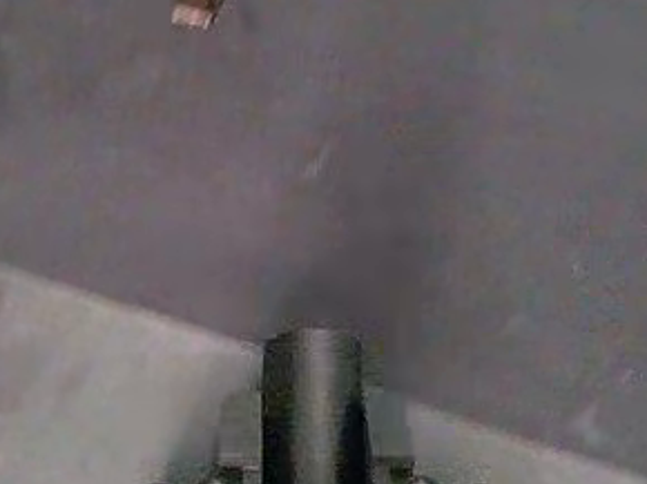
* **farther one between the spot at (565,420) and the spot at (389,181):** The spot at (389,181)
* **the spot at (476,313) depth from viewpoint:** 24.5 cm
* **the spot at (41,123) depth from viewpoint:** 26.7 cm
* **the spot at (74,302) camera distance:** 23.3 cm
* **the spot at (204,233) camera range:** 25.0 cm
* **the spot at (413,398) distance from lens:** 22.9 cm
